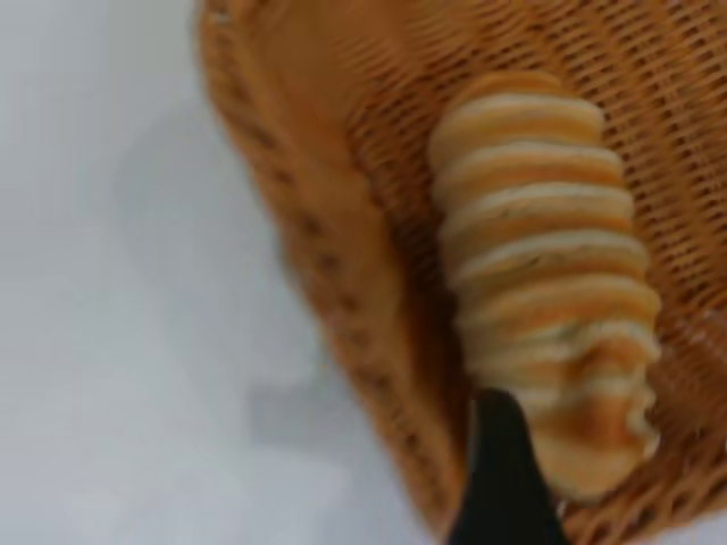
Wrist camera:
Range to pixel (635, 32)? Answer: 28.0 centimeters
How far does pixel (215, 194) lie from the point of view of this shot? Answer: 29.2 centimeters
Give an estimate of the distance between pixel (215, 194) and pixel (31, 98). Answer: 8.4 centimeters
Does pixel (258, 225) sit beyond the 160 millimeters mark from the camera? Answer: yes
